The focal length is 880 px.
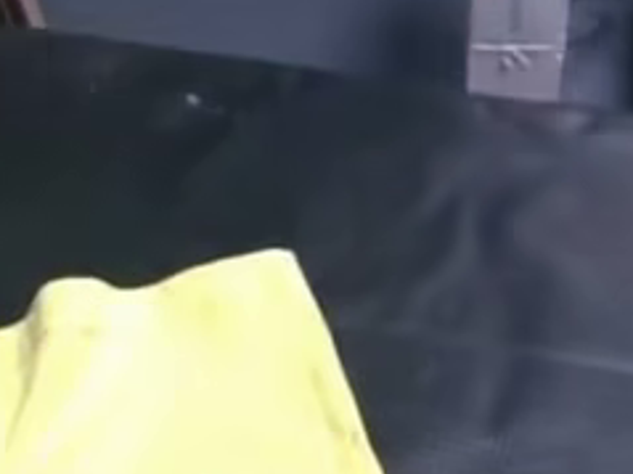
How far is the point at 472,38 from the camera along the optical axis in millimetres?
1047

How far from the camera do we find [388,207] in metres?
0.331

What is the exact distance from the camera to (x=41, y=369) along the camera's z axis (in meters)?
0.281

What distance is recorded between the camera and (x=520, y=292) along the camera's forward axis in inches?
11.53

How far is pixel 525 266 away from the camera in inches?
11.90

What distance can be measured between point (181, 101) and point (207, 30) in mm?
1783

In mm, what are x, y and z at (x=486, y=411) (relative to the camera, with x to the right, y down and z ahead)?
(51, 53, 258)

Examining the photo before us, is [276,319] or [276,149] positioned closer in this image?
[276,319]

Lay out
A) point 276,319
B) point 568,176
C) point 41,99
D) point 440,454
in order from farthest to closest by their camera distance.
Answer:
1. point 41,99
2. point 568,176
3. point 276,319
4. point 440,454

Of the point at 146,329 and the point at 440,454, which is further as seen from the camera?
the point at 146,329

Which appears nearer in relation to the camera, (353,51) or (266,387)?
(266,387)

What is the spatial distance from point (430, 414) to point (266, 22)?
6.431 ft

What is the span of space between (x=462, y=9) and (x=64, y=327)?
6.421ft

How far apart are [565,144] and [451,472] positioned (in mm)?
161

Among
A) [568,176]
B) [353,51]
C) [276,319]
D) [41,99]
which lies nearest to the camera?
[276,319]

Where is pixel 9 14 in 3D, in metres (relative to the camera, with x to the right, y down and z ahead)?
(-0.391, -0.282, 1.147)

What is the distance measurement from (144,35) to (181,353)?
193.5 cm

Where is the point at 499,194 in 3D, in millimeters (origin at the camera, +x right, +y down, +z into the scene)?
(70, -16, 331)

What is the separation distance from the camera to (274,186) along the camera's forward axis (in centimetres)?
34.5

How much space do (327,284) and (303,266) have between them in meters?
0.013

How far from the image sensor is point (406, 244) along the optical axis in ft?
1.033

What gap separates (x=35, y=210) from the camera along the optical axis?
0.344 metres

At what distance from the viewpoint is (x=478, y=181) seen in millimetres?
337
